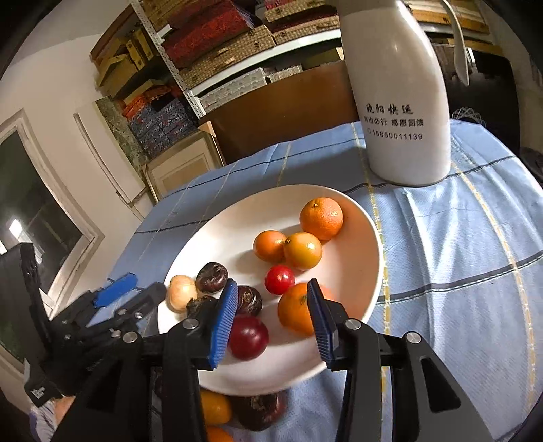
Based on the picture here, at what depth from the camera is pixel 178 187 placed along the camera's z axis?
61.8 centimetres

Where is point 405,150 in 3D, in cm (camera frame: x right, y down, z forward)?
(16.3, -9.9, 20.6)

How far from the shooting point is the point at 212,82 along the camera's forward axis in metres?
0.862

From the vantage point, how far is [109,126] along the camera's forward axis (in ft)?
3.245

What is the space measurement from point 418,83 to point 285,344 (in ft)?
0.982

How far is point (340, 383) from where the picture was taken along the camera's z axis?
0.408 ft

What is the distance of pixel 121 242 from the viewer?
3.678 feet

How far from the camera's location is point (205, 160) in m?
1.110

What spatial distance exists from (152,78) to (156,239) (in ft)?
4.530

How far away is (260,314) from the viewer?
19.4 centimetres

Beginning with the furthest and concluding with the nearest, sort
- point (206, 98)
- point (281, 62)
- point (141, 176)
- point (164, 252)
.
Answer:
point (141, 176), point (206, 98), point (281, 62), point (164, 252)

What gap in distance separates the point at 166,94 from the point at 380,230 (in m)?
1.625

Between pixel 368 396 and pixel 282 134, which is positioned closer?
pixel 368 396

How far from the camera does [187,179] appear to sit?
1.206 meters

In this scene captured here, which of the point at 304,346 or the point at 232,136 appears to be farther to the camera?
the point at 232,136

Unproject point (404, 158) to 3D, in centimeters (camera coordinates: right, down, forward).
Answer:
(16.6, -9.2, 21.5)

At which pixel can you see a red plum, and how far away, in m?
[248,337], 0.144 m

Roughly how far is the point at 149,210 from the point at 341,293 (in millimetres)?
1549
